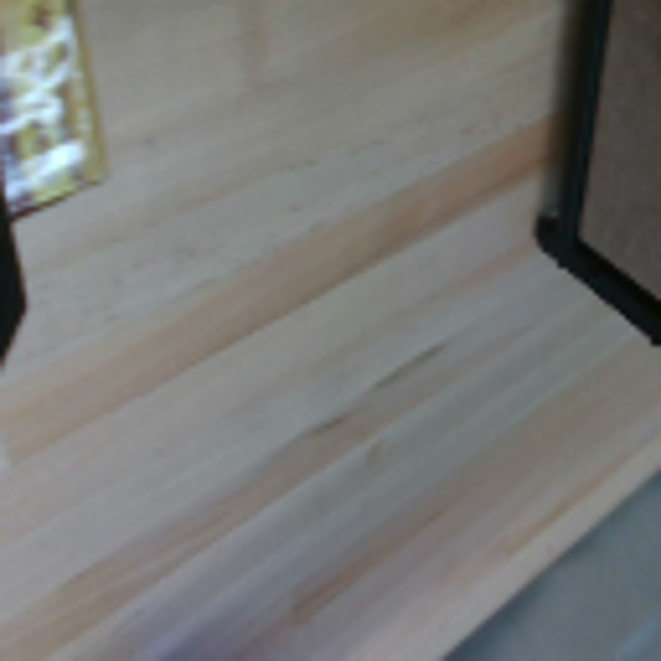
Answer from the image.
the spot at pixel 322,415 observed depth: 44 cm.
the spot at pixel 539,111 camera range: 44 cm.
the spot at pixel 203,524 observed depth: 42 cm.
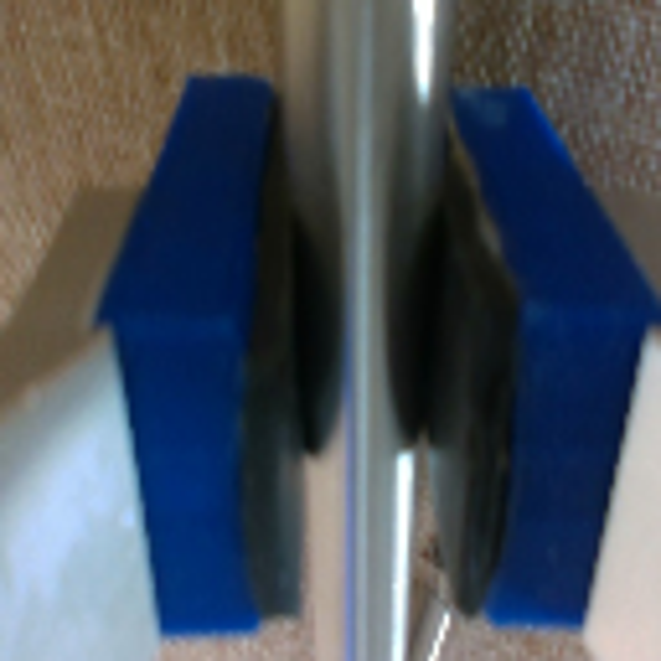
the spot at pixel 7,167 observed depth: 23 cm.
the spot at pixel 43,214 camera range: 23 cm.
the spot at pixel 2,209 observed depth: 24 cm.
